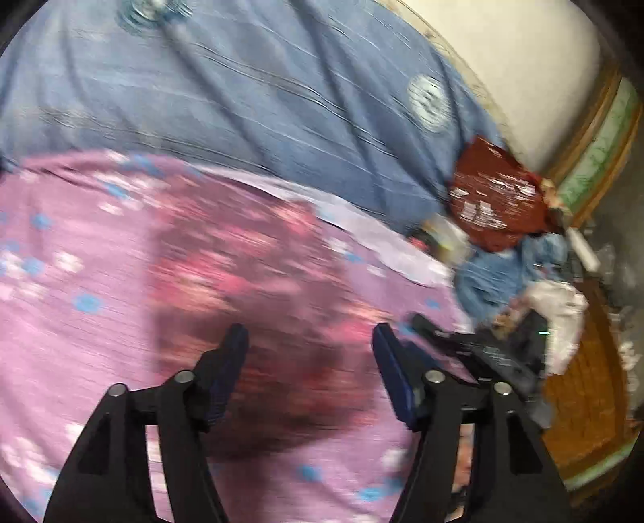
### Please give distance of the point at (355,186) from the point at (215,377).
(A) 41.5 cm
(B) 82.5 cm
A

### how far away is the point at (172,209) from the camera in this shot
(A) 25.2 cm
(B) 7.7 cm
(C) 14.0 cm
A

### camera to the point at (422,241) distance pls
(A) 31.7 cm
(B) 53.0 cm
B

### Please tell me the depth of the point at (197,156) as seen from the camera.
(A) 5.1 cm
(B) 17.3 cm
(C) 9.4 cm
(D) 31.8 cm
D

### How far from the camera would you say the point at (229,256) is?
(A) 40.3 cm
(B) 24.3 cm
B

